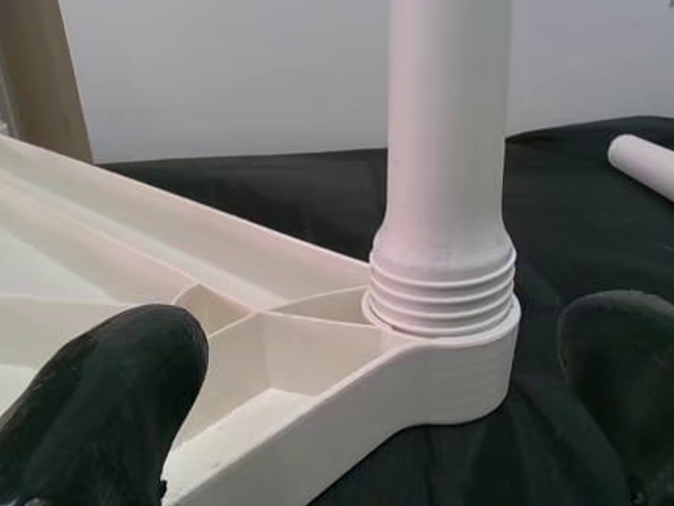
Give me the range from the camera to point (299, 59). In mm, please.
548 millimeters.
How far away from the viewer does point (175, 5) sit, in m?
0.535 meters.
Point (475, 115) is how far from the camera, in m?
0.176 meters.
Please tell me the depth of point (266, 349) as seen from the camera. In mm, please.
226 millimeters.
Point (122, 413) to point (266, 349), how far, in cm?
15.7 centimeters.
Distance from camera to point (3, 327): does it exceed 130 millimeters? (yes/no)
Yes.
